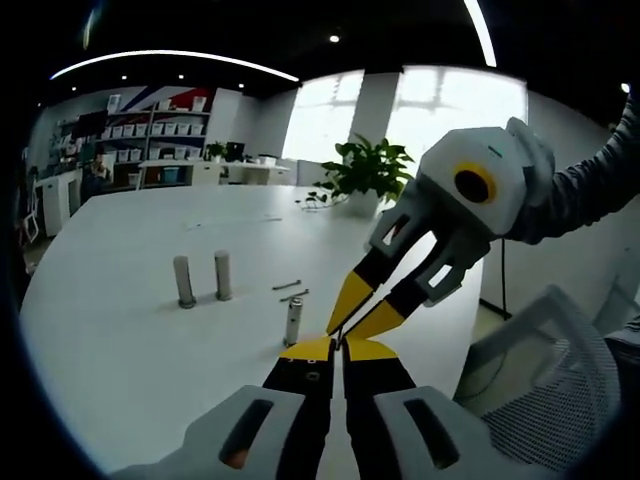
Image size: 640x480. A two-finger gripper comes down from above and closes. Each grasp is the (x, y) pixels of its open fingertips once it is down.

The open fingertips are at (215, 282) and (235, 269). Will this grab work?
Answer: Yes

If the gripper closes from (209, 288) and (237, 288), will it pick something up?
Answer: No

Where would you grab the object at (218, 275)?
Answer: [[207, 275], [236, 274]]

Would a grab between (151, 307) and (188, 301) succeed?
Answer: No

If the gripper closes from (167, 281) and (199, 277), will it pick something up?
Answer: Yes

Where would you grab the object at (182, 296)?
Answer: [[161, 280], [206, 280]]

